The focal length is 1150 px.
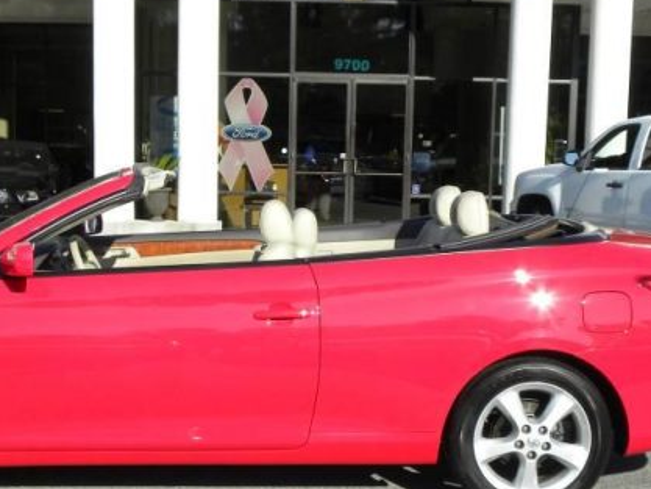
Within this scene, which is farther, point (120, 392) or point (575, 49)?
point (575, 49)

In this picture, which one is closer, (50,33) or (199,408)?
(199,408)

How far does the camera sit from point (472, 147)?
20.1m

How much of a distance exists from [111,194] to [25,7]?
17.0 m

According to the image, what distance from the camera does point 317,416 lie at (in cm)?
489

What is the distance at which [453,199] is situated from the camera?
6.07m

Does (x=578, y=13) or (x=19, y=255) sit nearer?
(x=19, y=255)

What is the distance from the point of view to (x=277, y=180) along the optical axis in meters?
19.0

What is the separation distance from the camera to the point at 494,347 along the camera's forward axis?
16.2ft

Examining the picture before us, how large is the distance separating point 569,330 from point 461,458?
0.72 m

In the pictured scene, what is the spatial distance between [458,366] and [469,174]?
50.8 feet

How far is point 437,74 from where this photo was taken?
1973cm

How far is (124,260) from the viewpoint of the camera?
6047 mm

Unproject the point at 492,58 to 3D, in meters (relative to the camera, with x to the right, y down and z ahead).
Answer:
(2.81, -3.12, 19.89)

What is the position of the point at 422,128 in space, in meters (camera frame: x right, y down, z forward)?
(1.62, -1.94, 19.72)

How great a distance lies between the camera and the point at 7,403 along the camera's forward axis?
4757 millimetres

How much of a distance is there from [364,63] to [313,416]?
1509 centimetres

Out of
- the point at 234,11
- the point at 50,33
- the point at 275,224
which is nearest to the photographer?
the point at 275,224

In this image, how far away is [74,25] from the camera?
22.6 meters

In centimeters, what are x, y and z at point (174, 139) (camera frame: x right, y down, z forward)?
(-245, -169, 1864)

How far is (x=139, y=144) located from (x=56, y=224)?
48.5 ft

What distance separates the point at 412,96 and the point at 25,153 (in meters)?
6.61

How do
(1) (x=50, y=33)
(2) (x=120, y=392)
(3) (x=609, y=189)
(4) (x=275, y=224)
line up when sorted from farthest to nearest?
(1) (x=50, y=33) > (3) (x=609, y=189) > (4) (x=275, y=224) > (2) (x=120, y=392)
